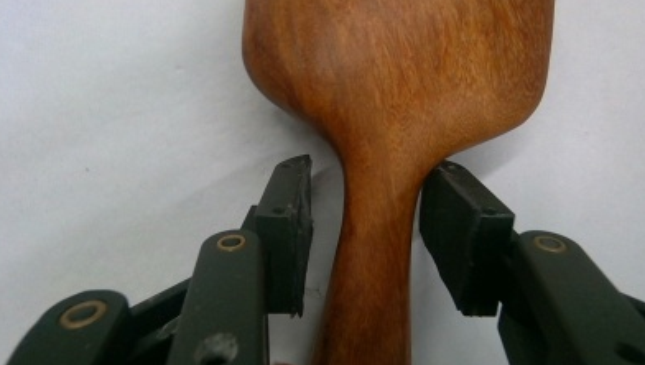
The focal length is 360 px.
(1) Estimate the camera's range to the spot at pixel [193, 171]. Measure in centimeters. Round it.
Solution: About 12 centimeters
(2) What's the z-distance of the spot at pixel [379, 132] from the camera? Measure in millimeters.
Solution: About 83 millimeters
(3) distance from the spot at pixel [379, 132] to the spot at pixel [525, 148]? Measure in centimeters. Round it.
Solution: About 7 centimeters
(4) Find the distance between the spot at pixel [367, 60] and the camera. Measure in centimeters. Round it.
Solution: About 8 centimeters
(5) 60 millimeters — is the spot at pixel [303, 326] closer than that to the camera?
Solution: No
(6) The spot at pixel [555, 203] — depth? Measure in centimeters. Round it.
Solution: About 12 centimeters
